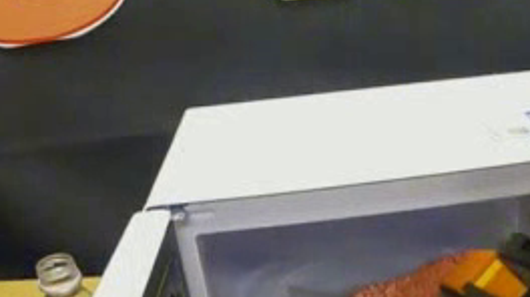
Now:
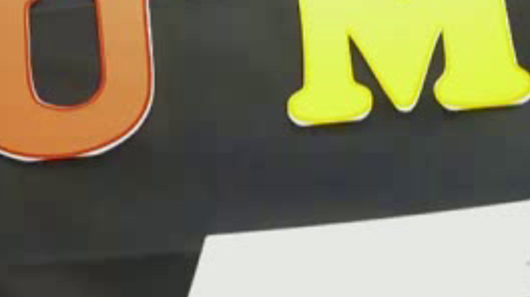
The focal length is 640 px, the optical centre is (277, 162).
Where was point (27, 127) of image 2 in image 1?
[6, 13]
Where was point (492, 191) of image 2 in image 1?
[480, 64]
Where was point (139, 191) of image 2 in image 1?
[120, 72]
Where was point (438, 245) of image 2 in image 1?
[418, 115]
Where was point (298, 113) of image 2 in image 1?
out of view
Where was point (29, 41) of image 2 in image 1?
out of view
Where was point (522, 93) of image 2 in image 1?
out of view
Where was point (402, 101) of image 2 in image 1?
out of view
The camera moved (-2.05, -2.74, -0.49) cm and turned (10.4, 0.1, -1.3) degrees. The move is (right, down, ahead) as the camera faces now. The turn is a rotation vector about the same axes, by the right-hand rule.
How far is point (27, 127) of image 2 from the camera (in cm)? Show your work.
In image 1: (6, 13)
Lens distortion: too large to triangulate
Estimated depth ~ 75.8 cm
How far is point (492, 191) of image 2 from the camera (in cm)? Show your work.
In image 1: (480, 64)
Lens distortion: too large to triangulate
Estimated depth ~ 82.8 cm
